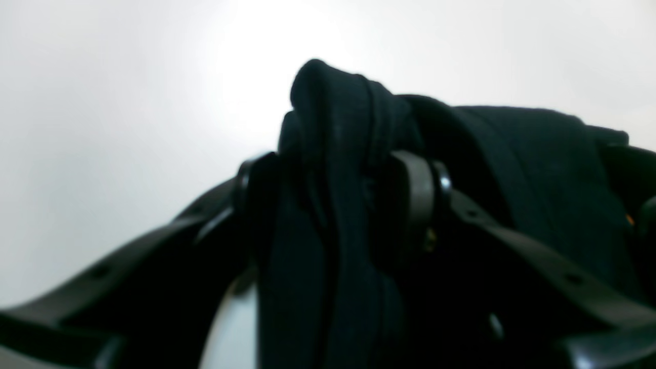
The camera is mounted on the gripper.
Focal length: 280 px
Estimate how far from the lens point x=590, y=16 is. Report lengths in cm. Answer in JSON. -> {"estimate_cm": 20.4}
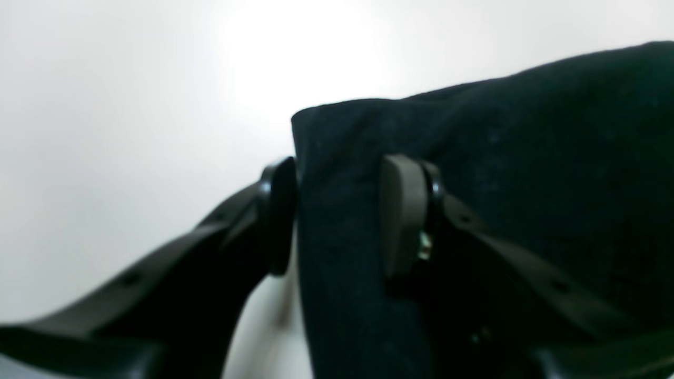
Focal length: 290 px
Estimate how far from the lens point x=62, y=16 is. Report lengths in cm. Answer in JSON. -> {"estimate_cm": 14.5}
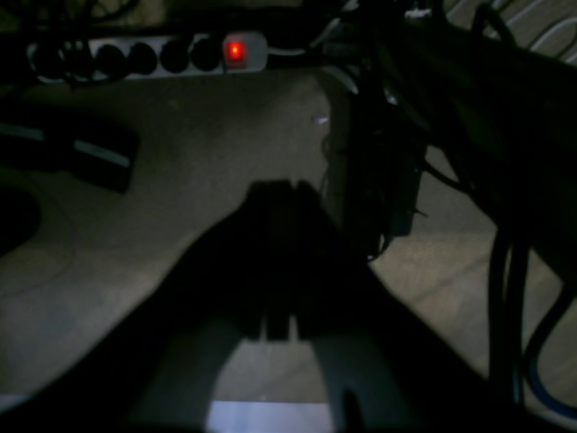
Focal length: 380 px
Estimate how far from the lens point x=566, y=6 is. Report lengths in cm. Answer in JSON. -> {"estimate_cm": 58.4}
